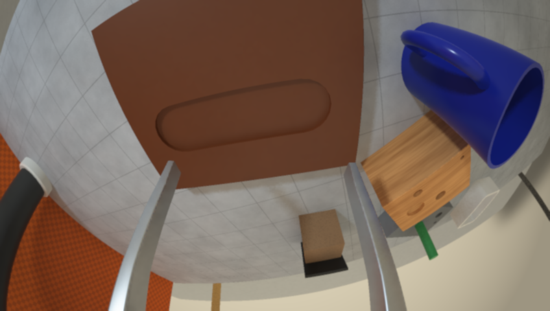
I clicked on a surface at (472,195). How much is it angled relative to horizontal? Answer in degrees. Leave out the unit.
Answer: 90
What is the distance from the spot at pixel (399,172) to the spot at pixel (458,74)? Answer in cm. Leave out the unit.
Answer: 10.7
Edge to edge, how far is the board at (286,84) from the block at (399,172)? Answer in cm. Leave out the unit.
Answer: 2.2
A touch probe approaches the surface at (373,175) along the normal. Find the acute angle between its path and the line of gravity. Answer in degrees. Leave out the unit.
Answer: 90
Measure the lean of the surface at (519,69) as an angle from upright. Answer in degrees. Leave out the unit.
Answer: 0
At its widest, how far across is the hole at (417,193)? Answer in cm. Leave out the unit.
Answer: 1.1
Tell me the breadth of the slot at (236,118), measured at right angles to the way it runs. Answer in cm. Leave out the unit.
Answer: 4.4
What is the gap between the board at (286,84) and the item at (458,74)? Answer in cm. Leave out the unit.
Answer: 2.5
